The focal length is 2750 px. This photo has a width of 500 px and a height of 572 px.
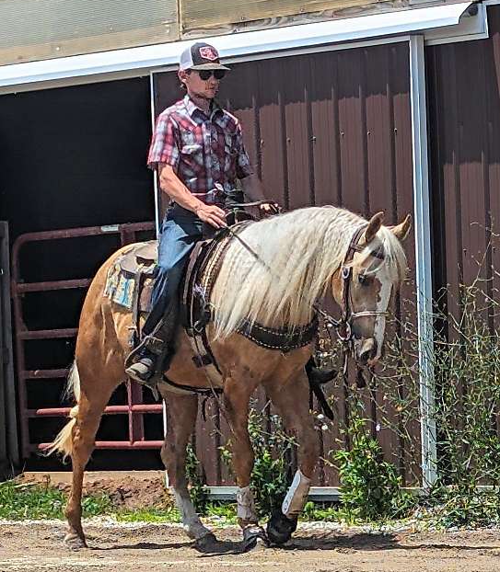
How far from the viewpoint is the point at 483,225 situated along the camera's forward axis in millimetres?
17381

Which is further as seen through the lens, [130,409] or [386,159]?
[130,409]

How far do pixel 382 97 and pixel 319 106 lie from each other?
59 centimetres

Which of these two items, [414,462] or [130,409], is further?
[130,409]

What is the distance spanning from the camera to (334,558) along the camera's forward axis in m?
14.4

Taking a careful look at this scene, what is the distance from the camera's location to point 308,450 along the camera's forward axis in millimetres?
15451

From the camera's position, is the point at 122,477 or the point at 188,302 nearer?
the point at 188,302

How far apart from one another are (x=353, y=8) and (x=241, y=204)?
2972mm

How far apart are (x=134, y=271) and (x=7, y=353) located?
676 cm

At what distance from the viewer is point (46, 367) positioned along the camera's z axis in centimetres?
2449

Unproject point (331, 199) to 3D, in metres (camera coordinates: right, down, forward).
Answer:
(0.54, -0.58, 18.34)

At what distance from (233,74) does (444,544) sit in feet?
16.1

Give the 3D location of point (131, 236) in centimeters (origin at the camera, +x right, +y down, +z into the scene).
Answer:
(-99, -41, 2304)

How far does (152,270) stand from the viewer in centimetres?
1631

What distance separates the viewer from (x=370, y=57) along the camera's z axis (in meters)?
18.0

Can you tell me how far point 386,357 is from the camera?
57.7 ft

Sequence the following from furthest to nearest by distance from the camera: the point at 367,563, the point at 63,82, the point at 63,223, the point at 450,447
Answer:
the point at 63,223 → the point at 63,82 → the point at 450,447 → the point at 367,563

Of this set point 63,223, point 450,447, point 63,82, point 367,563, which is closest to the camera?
point 367,563

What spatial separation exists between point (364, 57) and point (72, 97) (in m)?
7.46

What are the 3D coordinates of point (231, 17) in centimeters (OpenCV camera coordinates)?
(-13, -187, 1916)

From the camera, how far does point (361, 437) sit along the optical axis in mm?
17672

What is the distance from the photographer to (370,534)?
16.4m

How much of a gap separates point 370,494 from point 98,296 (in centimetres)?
214
